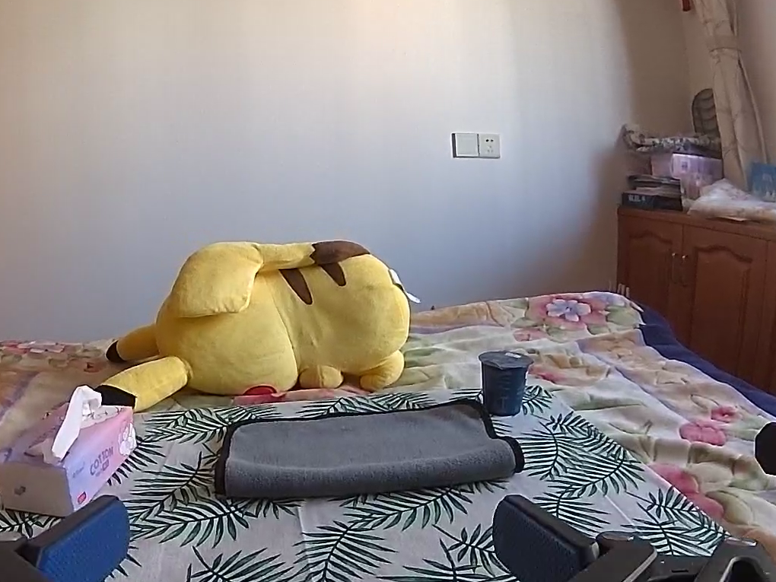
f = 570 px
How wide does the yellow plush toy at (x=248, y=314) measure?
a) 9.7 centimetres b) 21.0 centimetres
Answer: b
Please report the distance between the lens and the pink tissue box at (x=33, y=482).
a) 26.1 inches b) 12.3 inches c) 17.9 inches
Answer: c
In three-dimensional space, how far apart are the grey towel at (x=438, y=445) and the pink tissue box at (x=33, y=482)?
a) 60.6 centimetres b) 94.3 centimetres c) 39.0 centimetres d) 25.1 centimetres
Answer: c
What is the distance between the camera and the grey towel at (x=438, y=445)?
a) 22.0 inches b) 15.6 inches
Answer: a
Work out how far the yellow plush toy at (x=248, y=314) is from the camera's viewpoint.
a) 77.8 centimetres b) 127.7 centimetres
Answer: a
